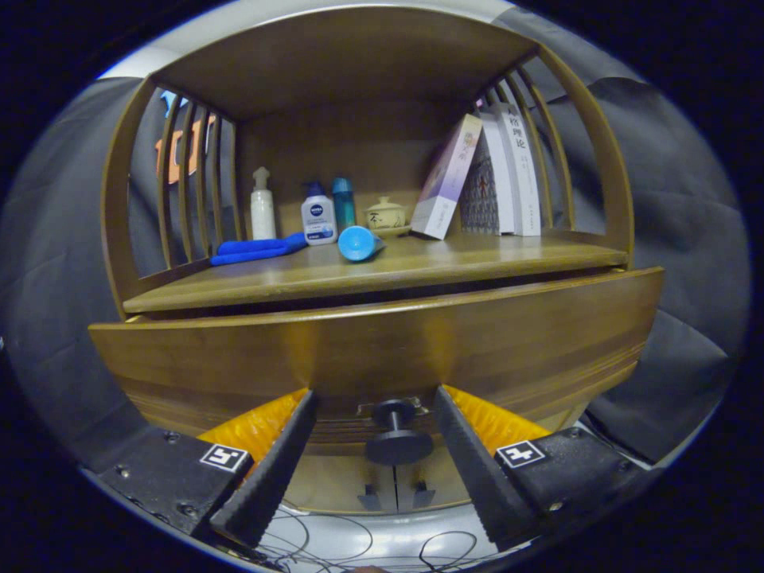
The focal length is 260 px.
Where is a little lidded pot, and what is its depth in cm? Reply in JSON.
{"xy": [386, 215], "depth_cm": 41.0}
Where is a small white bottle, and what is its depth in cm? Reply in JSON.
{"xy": [319, 216], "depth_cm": 44.0}
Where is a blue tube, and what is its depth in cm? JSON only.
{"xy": [360, 243], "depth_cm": 21.0}
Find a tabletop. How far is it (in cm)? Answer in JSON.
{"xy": [415, 270], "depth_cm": 16.5}
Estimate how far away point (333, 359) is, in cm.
13.2
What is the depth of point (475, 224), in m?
0.428
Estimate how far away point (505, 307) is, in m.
0.128
